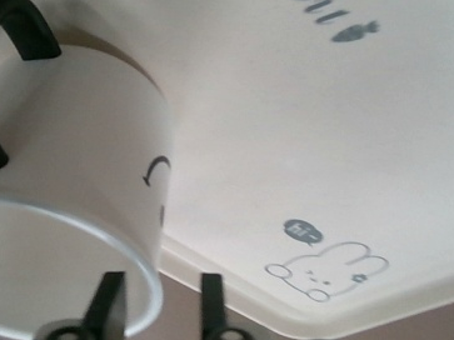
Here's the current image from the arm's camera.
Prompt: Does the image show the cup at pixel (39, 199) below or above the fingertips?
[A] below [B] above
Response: [B]

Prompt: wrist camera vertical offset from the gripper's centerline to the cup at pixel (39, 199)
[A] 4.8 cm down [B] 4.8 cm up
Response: [B]

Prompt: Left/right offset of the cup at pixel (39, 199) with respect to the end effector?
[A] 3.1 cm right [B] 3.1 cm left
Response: [B]

